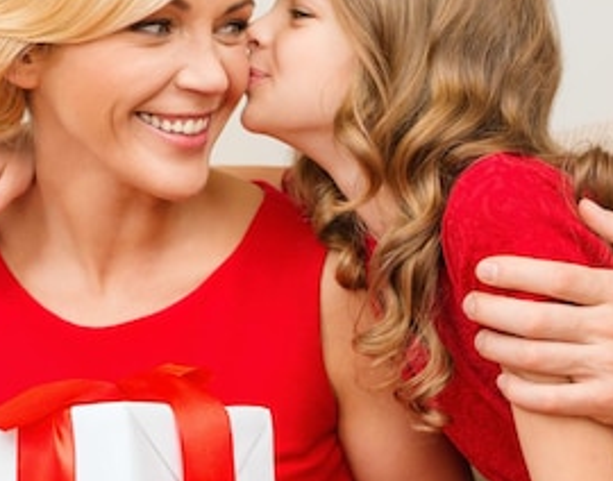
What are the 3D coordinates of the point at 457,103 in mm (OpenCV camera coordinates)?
(139, -127, 1573)

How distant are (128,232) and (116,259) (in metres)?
0.03

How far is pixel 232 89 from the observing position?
159 cm

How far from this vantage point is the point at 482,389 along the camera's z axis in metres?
1.53

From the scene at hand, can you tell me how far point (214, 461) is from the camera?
1.31 meters

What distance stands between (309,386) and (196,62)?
13.6 inches

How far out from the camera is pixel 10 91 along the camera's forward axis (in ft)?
5.33

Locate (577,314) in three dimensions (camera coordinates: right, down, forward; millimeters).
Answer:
(224, 61, 1404)

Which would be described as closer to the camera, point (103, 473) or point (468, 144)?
point (103, 473)

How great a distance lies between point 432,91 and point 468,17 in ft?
0.27

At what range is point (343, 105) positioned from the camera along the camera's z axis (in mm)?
1588

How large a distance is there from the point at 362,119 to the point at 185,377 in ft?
1.11

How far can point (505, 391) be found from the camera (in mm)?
1423

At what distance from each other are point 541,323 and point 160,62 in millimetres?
423

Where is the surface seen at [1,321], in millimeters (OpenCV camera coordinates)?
(-295, 78, 1674)

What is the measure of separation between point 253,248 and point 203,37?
24 cm

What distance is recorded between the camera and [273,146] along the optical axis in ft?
7.50

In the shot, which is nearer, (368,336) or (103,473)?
(103,473)

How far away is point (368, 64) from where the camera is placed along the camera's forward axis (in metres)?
1.58

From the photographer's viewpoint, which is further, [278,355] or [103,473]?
[278,355]

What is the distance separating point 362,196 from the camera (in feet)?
5.30
